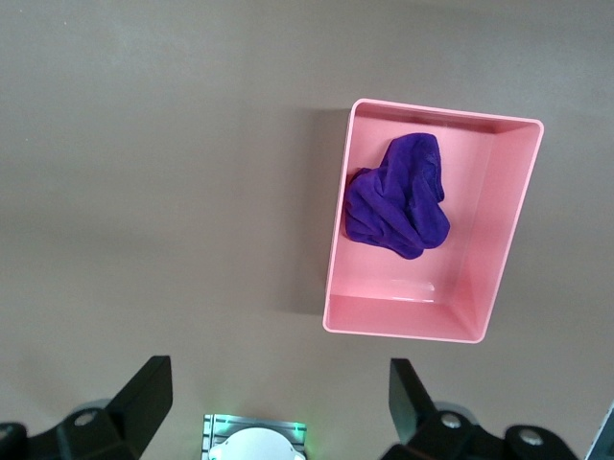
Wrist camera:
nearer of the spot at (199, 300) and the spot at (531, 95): The spot at (531, 95)
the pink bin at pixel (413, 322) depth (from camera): 58 cm
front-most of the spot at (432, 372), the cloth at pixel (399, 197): The cloth at pixel (399, 197)
